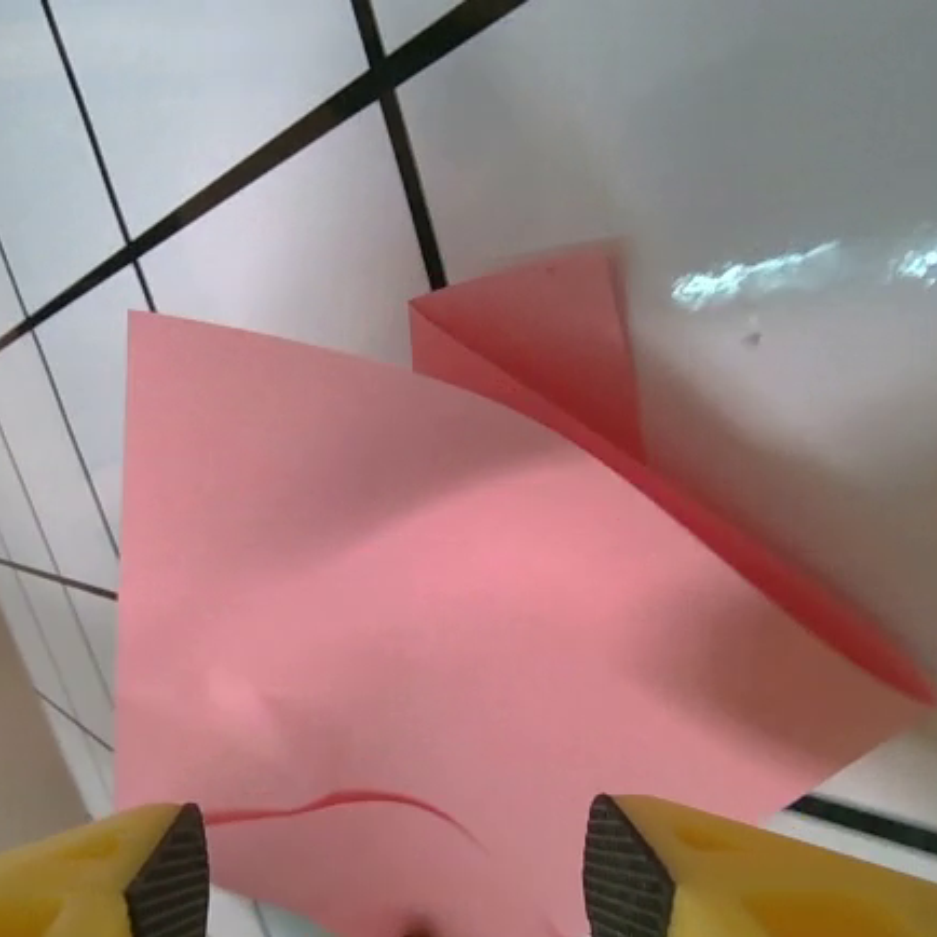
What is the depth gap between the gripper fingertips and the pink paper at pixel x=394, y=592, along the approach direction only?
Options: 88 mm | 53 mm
53 mm
